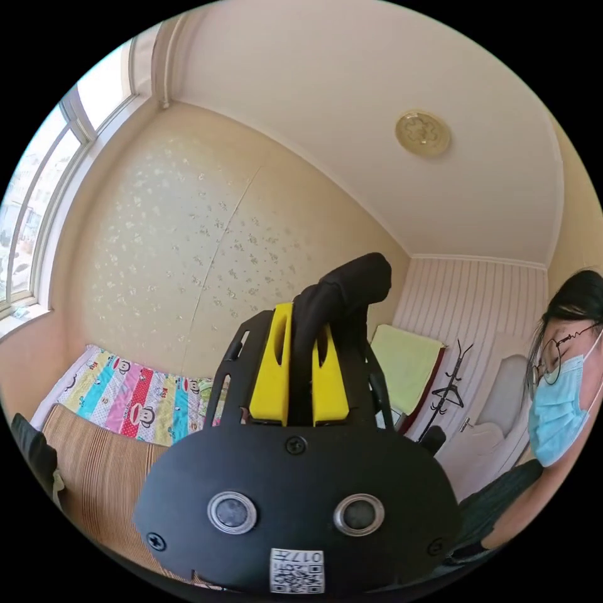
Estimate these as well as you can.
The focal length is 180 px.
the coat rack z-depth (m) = 2.0
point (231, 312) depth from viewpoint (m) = 1.8
